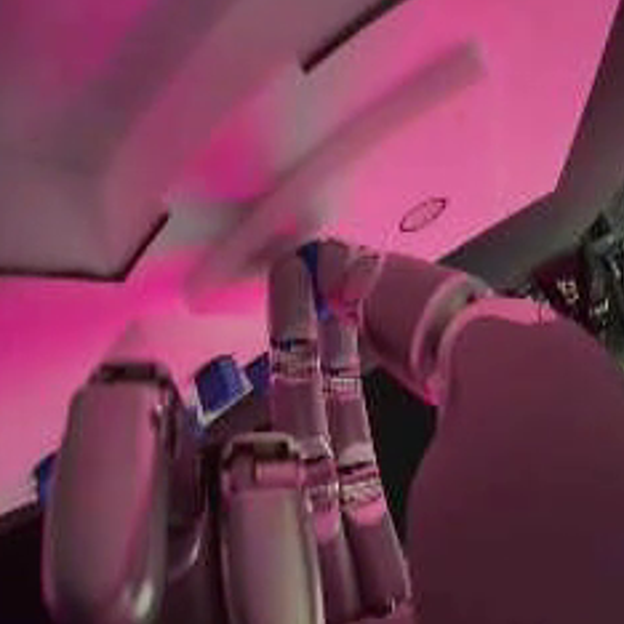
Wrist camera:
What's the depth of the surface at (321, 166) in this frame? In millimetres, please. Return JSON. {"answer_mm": 100}
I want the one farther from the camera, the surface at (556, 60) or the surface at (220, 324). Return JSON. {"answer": "surface at (220, 324)"}
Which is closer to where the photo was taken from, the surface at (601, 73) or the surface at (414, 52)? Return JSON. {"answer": "surface at (414, 52)"}
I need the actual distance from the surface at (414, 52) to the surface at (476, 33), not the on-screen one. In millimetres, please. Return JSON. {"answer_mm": 17}
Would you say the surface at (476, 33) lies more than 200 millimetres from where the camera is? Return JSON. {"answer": false}
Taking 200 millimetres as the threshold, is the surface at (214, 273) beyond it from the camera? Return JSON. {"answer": false}
